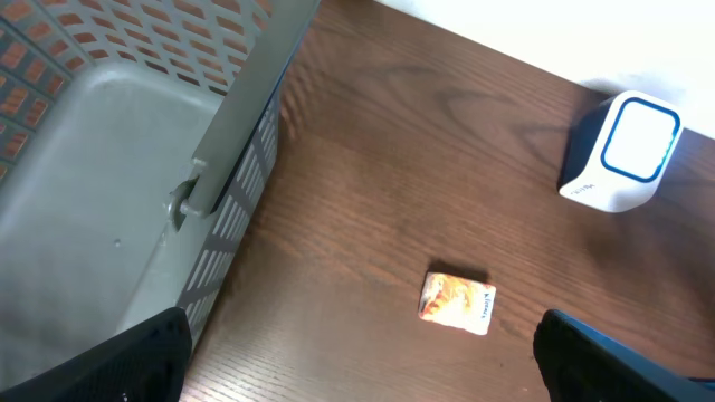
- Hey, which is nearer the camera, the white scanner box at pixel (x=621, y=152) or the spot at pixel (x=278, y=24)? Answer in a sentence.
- That would be the spot at pixel (x=278, y=24).
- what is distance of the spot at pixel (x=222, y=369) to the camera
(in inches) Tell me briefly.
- Roughly 15.1 inches.
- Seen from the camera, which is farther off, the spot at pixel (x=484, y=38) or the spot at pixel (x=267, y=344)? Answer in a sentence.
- The spot at pixel (x=484, y=38) is farther.
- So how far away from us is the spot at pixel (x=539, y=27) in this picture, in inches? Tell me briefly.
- Looks like 17.1 inches.
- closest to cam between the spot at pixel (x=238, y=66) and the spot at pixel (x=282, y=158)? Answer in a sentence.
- The spot at pixel (x=238, y=66) is closer to the camera.
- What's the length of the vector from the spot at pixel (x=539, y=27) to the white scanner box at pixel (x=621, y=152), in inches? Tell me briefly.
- Approximately 7.0 inches.
